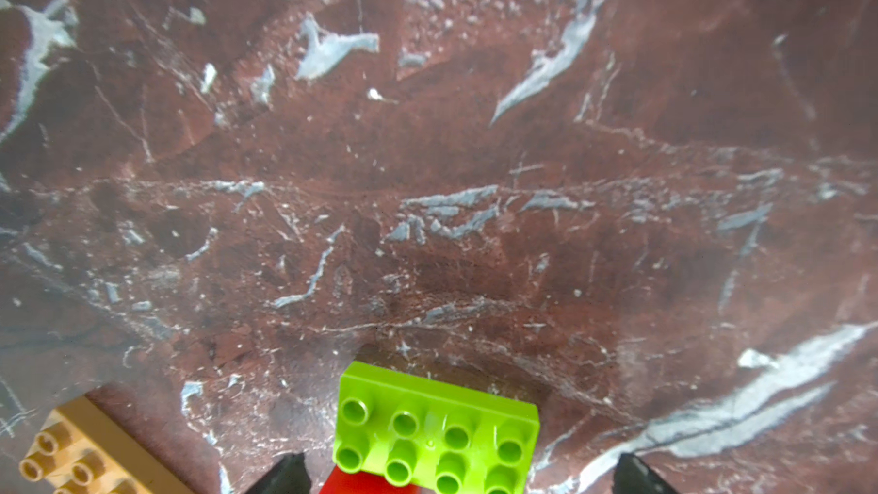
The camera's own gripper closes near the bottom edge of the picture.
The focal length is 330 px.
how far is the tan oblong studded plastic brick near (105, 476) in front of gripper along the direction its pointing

1.8 centimeters

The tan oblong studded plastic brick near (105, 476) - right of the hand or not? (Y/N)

N

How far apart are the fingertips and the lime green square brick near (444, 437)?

0.9 centimeters

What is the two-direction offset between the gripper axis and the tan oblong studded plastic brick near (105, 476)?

left by 13.8 centimeters, down by 3.1 centimeters

